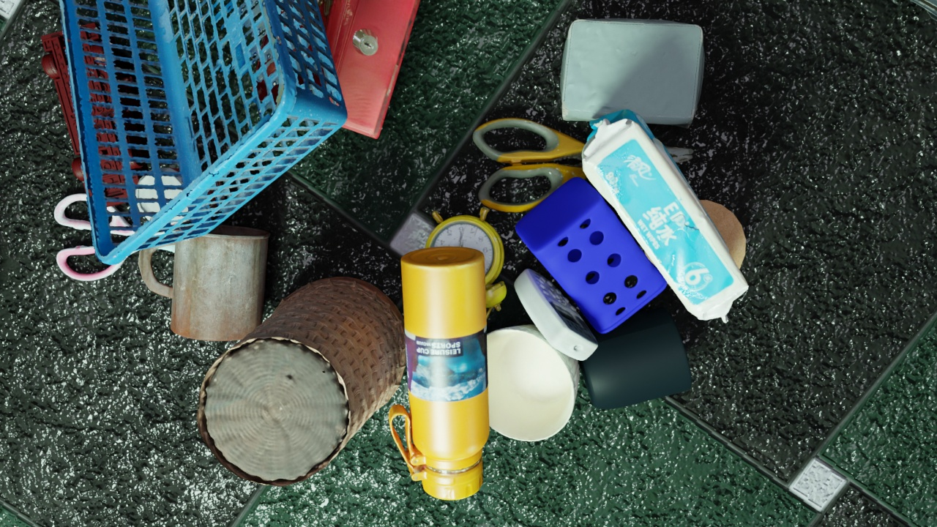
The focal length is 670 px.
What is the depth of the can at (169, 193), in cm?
65.9
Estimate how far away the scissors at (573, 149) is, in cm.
67.6
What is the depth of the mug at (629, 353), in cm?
67.4
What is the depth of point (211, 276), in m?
0.621
